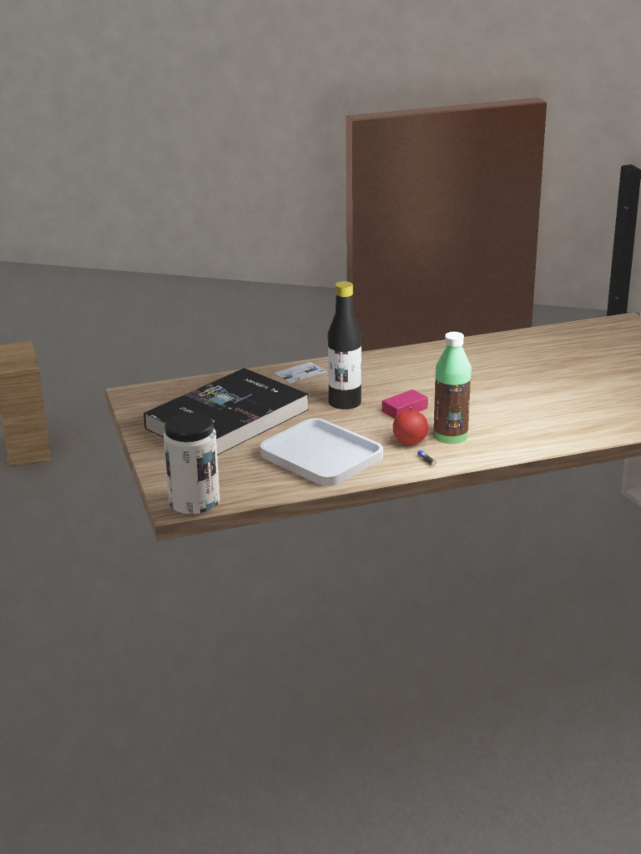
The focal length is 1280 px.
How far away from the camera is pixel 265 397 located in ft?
7.58

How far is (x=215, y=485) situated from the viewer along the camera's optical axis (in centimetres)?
201.6

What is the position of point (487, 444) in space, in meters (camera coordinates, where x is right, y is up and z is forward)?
(0.286, -0.029, 2.210)

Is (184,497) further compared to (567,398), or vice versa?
(567,398)

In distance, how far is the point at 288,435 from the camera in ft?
7.32

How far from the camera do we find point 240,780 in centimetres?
257.0

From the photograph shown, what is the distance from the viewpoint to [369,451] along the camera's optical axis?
2.19 metres

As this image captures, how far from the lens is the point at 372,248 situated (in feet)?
12.96

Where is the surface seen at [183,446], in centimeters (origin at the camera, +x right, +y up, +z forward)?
(-20.9, -3.0, 195.6)

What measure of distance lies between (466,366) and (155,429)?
55.5cm

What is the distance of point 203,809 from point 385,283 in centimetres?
197.7

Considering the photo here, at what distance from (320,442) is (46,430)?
1.67m

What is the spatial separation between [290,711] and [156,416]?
83.3cm

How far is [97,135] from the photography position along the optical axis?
4855mm

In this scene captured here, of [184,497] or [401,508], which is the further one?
[401,508]

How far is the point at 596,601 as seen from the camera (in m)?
3.09

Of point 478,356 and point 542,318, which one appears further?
point 542,318
